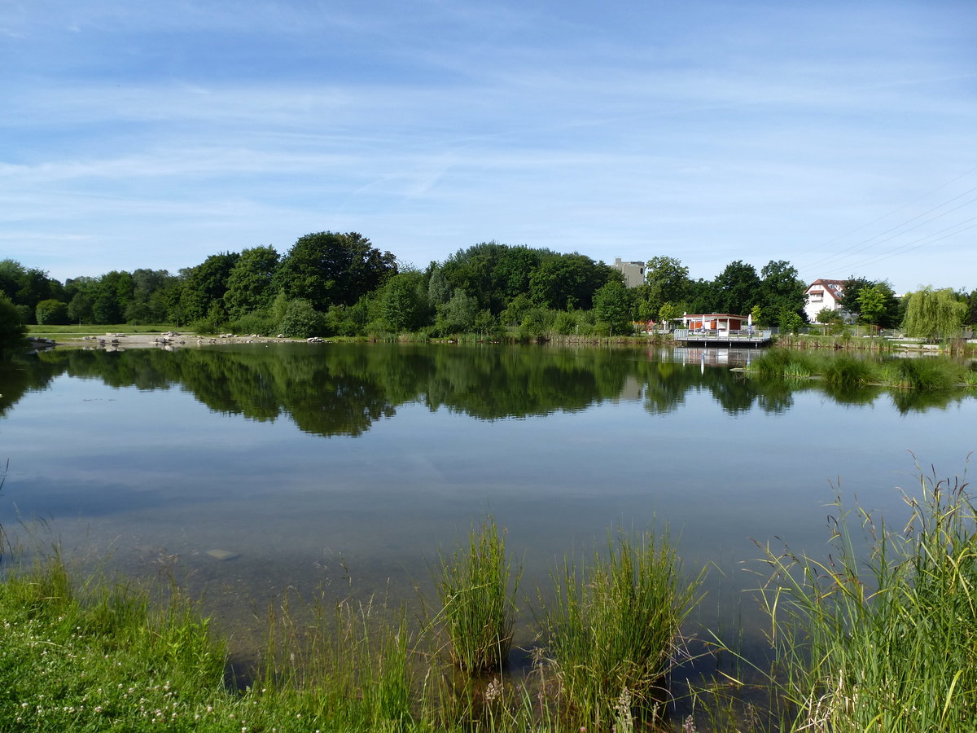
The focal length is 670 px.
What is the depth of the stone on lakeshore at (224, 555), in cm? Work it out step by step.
Edge pixels: (207, 552), (237, 556)
True size ≈ 28.8 cm
Size in pixels = √((237 - 207)² + (556 - 552)²) = 30 px
Depth = focal length × true size / size in pixels = 670 × 28.8 / 30 = 643.2 cm
